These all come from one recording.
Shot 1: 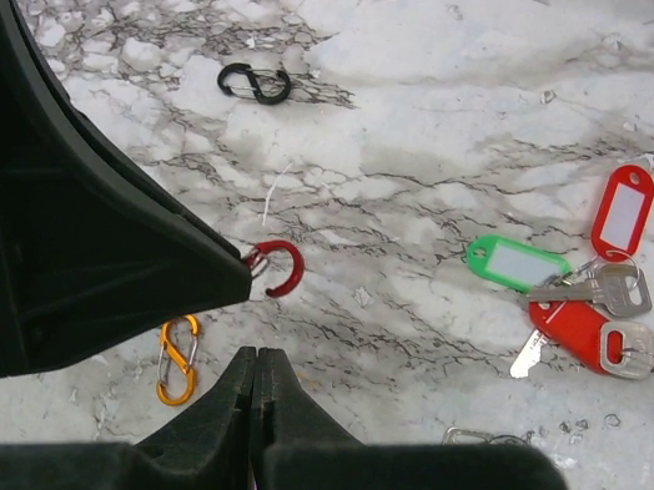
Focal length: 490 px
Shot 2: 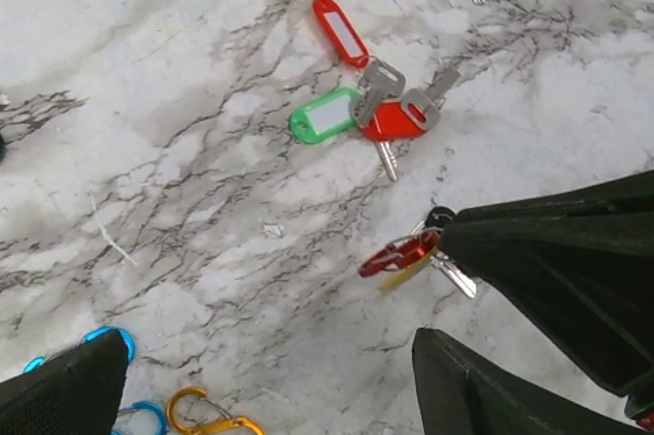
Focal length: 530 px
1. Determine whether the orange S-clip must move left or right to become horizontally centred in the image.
right
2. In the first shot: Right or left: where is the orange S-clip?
left
